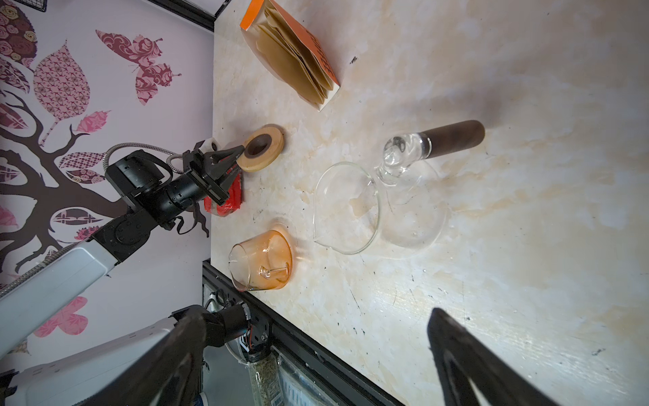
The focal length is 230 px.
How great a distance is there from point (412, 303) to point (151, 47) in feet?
2.808

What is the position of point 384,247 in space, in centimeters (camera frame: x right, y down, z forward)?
(8.8, 6.5, 29.0)

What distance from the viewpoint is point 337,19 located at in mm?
346

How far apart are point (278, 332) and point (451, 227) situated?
38.0 centimetres

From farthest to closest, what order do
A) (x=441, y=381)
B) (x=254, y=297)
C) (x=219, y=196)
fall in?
1. (x=254, y=297)
2. (x=219, y=196)
3. (x=441, y=381)

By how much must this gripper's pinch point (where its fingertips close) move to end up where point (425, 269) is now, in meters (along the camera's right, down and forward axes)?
(0.124, 0.030, 0.159)

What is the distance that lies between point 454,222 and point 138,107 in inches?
31.03

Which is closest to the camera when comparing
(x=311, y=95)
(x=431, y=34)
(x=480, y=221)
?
(x=480, y=221)

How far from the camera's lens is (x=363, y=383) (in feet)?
1.017

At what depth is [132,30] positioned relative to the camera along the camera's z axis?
0.612 meters

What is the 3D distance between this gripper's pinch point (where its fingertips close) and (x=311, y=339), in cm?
34.7

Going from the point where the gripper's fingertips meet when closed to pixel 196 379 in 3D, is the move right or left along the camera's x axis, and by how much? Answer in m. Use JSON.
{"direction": "left", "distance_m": 0.046}

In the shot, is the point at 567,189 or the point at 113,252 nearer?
the point at 567,189

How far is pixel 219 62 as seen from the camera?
2.192 ft

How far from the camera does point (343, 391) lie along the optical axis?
1.098 ft

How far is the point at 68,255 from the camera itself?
1.064 ft

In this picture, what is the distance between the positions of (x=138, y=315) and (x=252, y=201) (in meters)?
0.490

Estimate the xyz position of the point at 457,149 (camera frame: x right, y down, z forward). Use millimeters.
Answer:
(115, -33, 184)

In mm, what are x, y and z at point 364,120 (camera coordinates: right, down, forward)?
(67, -93, 311)

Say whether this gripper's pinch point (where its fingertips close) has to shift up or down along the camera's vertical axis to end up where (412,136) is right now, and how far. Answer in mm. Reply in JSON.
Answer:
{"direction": "up", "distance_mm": 89}

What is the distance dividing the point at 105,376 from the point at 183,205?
25.4cm

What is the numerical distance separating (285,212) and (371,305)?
21.7 centimetres

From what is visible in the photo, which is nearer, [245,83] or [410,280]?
[410,280]

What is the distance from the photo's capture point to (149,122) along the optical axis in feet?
2.130

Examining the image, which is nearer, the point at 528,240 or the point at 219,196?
the point at 528,240

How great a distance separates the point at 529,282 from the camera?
193mm

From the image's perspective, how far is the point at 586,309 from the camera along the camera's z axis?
0.562ft
